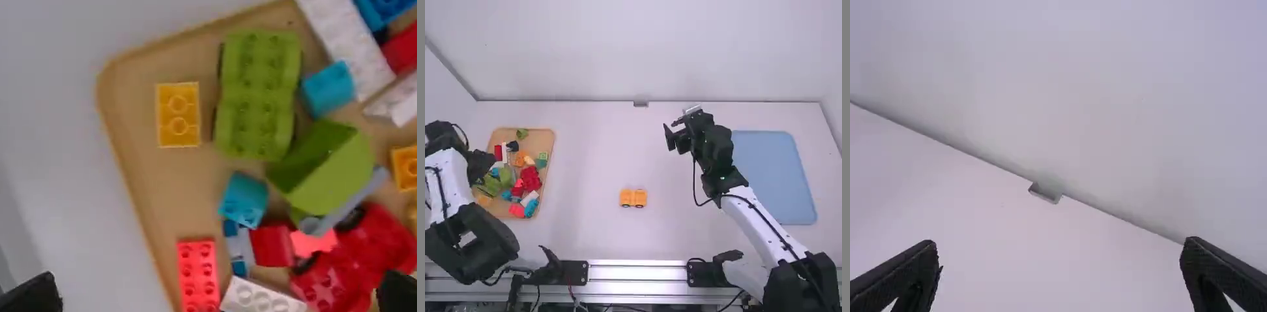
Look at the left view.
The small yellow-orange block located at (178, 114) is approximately 32 mm in width.
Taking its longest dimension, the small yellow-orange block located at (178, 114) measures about 48 mm.
